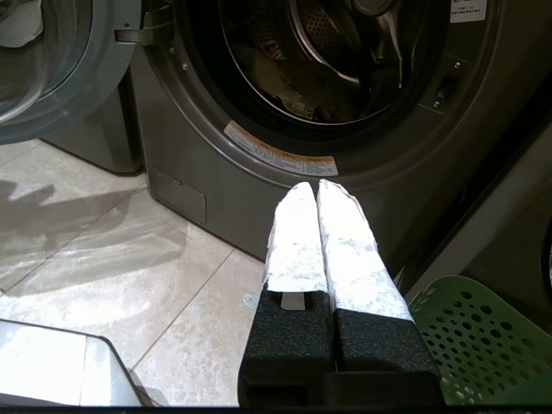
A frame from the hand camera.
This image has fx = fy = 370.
**The point at column 465, row 50 or the green laundry basket at column 490, row 344: which one is nearer the camera?
[A] the green laundry basket at column 490, row 344
[B] the point at column 465, row 50**
B

**Would you say the point at column 397, row 222 sits under 960 millimetres away from the camera?
[A] No
[B] Yes**
B

**How much distance separates the camera from the point at column 180, row 30?
[A] 637 millimetres
[B] 1033 millimetres**
A

